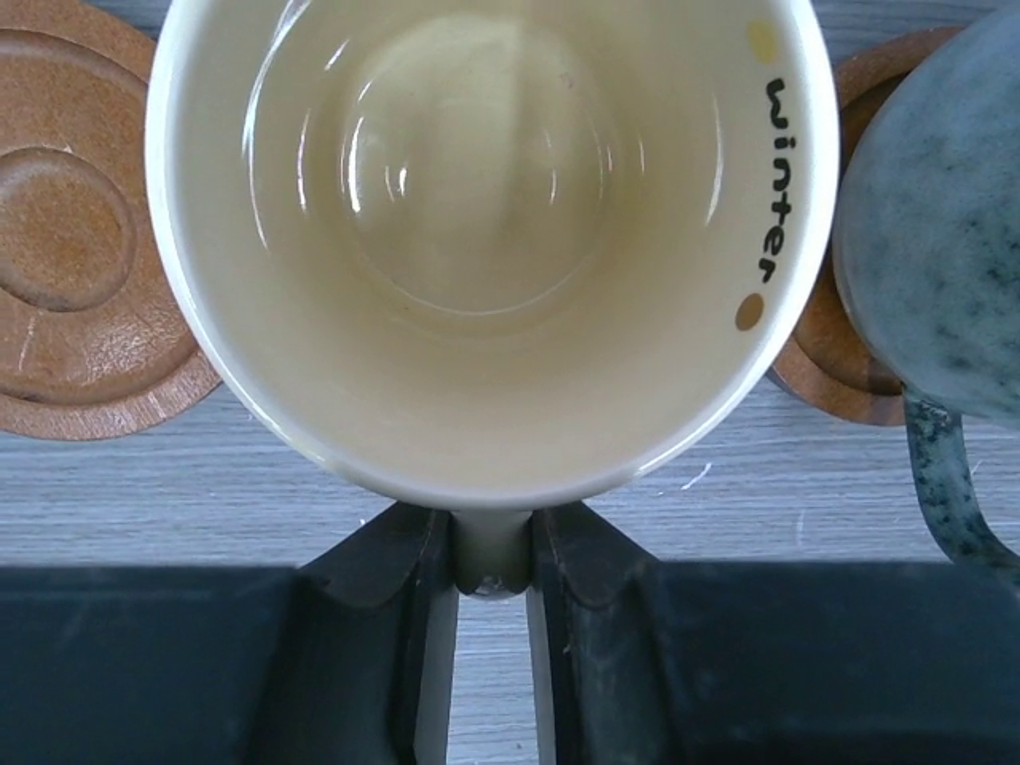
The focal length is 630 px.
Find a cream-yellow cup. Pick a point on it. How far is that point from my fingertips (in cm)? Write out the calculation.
Where the fingertips would meet: at (492, 464), depth ≈ 14.9 cm
Cream-yellow cup: at (490, 247), depth ≈ 14.4 cm
Ahead = object depth - fingertip depth = 14.4 - 14.9 = -0.5 cm
Right of the fingertips ≈ 0.0 cm
Down from the fingertips ≈ -5.0 cm
Distance = √(ahead² + right² + down²) = √((-0.5)² + 0.0² + (-5.0)²) = 5.0 cm
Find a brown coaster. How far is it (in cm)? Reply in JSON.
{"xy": [101, 357], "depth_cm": 16.5}
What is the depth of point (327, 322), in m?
0.110
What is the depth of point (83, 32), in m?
0.144
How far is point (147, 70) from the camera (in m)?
0.147
